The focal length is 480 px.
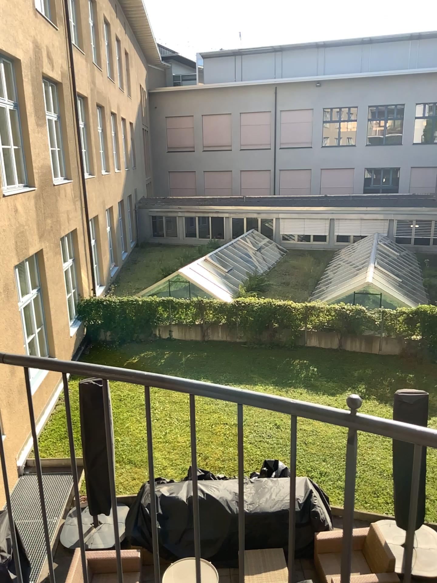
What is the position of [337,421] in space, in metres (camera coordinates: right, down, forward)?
(0.25, 0.28, 1.02)

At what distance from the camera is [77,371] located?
4.22ft

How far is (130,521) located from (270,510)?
0.42 meters

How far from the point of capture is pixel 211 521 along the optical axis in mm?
1225

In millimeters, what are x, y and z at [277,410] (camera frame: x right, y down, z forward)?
(128, 264, 1064)

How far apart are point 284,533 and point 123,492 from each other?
1.55 ft

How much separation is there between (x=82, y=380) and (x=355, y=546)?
774 millimetres

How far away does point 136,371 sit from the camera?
1.28 metres

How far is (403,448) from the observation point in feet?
3.09

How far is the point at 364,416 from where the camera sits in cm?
98

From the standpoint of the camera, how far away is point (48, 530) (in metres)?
1.44

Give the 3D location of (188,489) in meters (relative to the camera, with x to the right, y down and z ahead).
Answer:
(-0.08, 0.52, 1.25)

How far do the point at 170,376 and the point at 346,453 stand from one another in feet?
1.48

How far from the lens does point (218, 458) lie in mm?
1218

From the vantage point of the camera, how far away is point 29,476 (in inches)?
58.3

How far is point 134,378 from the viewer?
122 centimetres
